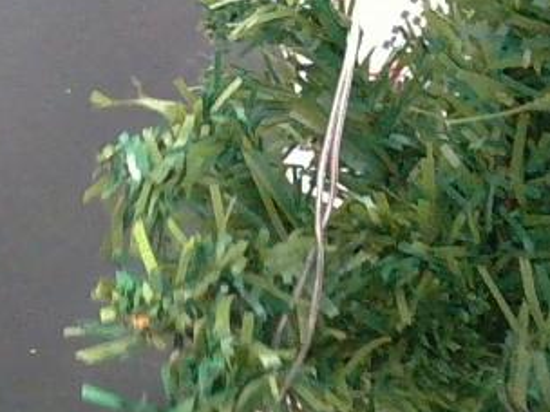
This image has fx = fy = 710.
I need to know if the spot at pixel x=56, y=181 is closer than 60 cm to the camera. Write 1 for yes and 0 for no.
1
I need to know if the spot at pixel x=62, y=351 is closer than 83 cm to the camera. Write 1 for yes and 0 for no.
1
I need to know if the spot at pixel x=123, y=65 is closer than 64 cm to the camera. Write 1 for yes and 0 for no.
1
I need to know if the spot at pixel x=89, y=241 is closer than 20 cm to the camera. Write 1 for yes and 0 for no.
0
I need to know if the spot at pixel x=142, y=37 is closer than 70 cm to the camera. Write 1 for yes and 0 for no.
1
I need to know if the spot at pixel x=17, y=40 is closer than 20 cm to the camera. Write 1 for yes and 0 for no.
0
